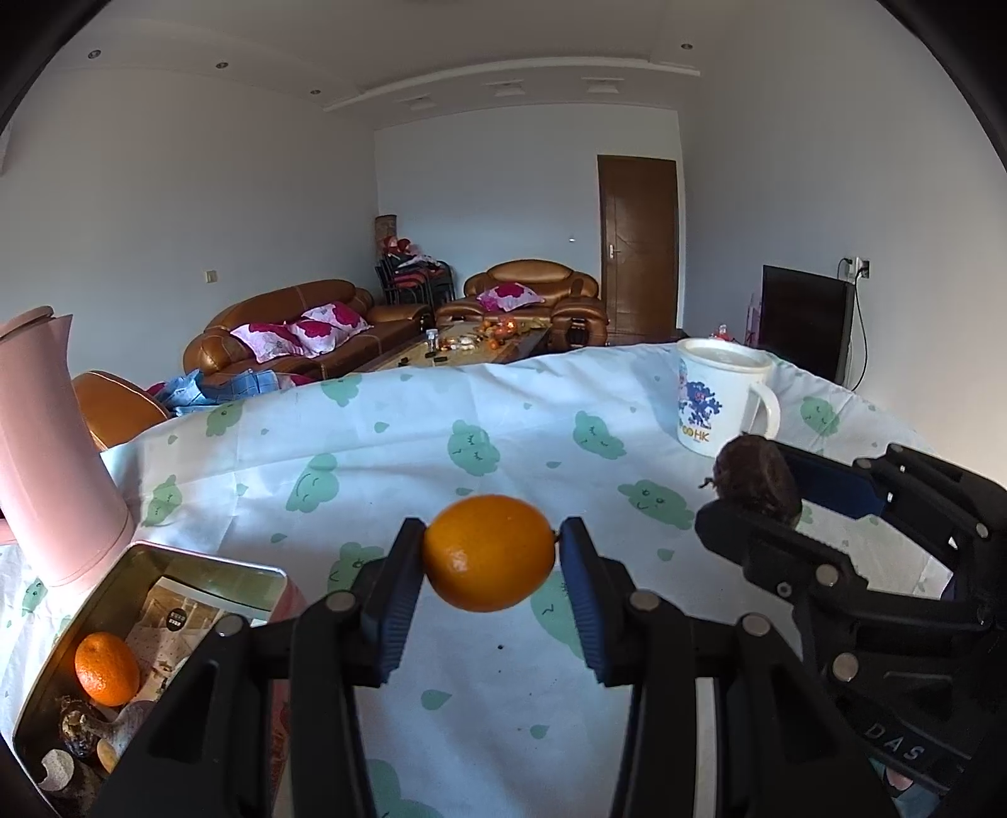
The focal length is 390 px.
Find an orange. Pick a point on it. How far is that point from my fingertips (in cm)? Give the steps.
Where the fingertips would meet: pixel (492, 530), depth: about 13.1 cm
Orange: pixel (491, 546), depth: about 10.0 cm
Ahead = object depth - fingertip depth = 10.0 - 13.1 = -3.1 cm
Right of the fingertips: about 0.0 cm
Down from the fingertips: about -0.4 cm
Distance = sqrt(ahead^2 + right^2 + down^2) = sqrt((-3.1)^2 + 0.0^2 + (-0.4)^2) = 3.1 cm
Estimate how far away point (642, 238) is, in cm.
358.7
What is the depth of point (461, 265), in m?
4.099
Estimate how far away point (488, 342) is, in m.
1.959
